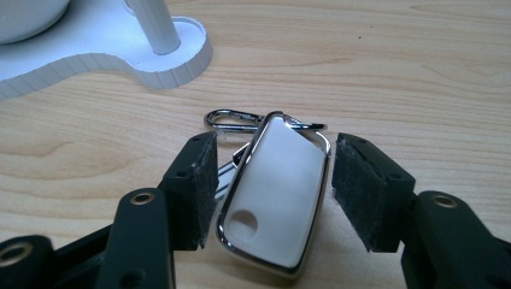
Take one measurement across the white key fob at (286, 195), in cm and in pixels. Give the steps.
True span: about 3.9 cm
Edges: (235, 175), (319, 208)
Span in the image = sqrt((319 - 235)^2 + (208 - 175)^2) = 90 px
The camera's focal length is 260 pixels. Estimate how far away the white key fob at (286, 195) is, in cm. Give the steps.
Depth = focal length * true span / span in the image = 260 * 3.9 / 90 = 11.3 cm
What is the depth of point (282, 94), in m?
0.165
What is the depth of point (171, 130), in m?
0.159
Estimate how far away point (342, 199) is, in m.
0.112
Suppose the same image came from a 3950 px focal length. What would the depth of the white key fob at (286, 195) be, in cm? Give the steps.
Depth = focal length * true span / span in the image = 3950 * 3.9 / 90 = 171.2 cm
